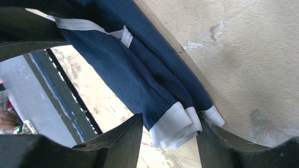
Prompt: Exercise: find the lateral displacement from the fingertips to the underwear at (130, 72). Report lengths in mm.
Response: left: 31

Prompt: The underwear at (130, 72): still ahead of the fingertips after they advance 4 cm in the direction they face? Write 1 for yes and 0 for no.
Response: 0

